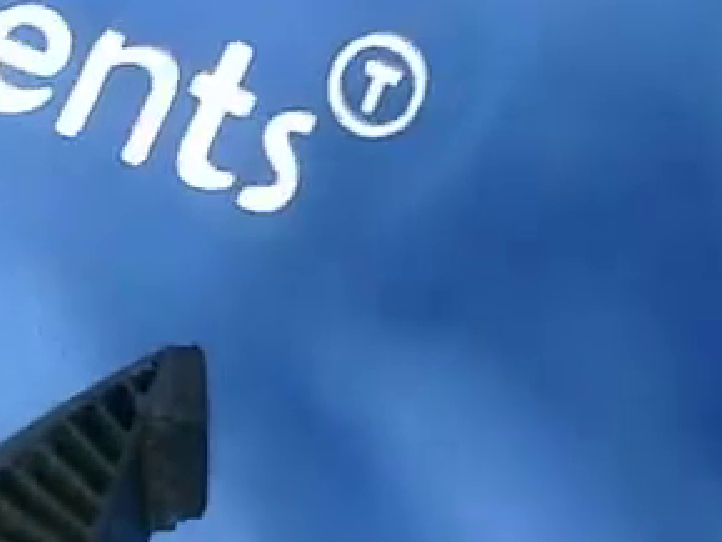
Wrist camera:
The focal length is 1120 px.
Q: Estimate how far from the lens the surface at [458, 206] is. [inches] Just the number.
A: 5.7
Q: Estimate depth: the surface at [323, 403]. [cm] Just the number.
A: 15.0
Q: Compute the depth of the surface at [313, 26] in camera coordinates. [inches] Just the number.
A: 5.6
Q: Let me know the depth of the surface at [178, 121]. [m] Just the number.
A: 0.145
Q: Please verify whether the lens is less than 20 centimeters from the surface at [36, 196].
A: Yes.
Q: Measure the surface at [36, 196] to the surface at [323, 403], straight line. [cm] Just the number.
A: 4.7
